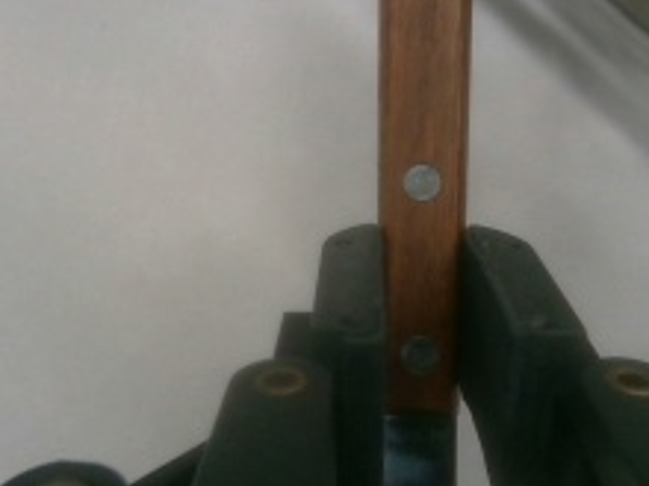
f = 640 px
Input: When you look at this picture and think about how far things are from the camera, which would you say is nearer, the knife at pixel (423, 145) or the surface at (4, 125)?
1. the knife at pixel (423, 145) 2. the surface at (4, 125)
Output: 1. the knife at pixel (423, 145)
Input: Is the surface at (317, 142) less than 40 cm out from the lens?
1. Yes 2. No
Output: 1. Yes
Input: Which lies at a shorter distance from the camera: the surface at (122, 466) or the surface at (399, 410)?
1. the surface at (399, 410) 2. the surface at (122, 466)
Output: 1. the surface at (399, 410)
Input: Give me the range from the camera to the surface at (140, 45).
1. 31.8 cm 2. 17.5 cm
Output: 2. 17.5 cm
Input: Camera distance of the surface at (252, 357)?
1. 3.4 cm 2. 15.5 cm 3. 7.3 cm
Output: 2. 15.5 cm
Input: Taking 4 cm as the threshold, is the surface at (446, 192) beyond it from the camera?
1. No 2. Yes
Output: 2. Yes
